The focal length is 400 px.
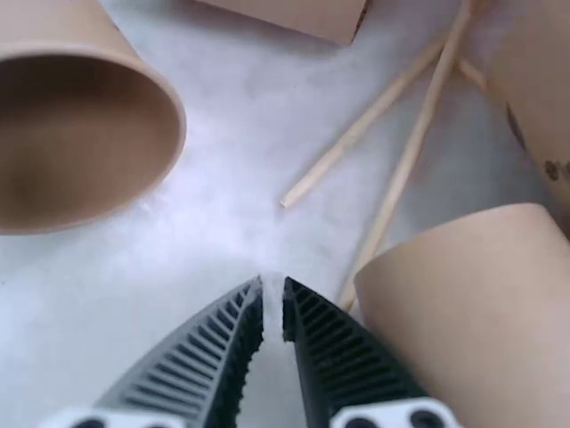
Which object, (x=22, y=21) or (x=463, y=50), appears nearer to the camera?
(x=22, y=21)

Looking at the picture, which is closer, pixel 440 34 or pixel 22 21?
pixel 22 21

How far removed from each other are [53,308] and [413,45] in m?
0.168

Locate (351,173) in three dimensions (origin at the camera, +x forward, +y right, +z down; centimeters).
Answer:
(14.9, 2.4, -1.5)

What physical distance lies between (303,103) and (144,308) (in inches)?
3.81

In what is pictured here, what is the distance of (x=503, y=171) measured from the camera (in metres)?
0.144

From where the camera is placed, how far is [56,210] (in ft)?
0.447

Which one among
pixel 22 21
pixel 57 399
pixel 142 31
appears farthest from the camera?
pixel 142 31

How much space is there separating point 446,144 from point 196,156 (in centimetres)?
9.4

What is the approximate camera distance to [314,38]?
162 millimetres

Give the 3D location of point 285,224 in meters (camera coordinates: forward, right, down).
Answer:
(0.147, 0.000, 0.004)

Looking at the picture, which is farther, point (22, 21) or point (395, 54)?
point (395, 54)

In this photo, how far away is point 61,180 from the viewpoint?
14.1cm

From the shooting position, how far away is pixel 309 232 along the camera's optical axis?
14.6 centimetres

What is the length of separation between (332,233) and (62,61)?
114mm

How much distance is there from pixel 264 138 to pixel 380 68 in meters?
0.053

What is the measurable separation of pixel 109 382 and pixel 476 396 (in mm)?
118

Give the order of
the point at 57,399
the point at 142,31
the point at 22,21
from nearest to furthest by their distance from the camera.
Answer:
the point at 22,21 → the point at 57,399 → the point at 142,31

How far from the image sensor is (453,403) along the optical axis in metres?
0.082

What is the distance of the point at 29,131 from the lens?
14.5cm

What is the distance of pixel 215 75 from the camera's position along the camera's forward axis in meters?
0.162

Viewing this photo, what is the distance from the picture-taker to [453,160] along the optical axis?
14.6 cm

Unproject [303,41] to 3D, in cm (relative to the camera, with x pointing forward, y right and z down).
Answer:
(16.2, 0.7, -6.9)
